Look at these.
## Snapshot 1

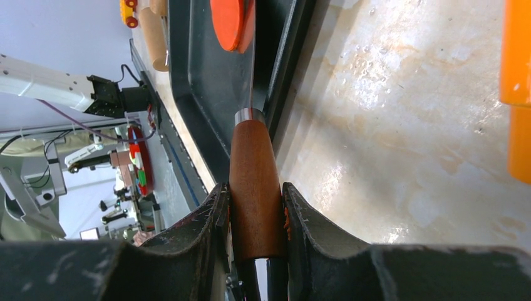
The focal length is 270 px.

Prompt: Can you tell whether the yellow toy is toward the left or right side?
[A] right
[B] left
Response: [B] left

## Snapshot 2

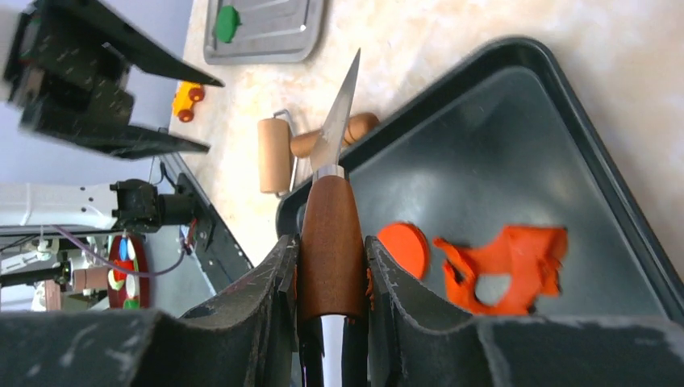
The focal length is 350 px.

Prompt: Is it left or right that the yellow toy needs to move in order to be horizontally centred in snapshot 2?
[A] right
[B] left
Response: [A] right

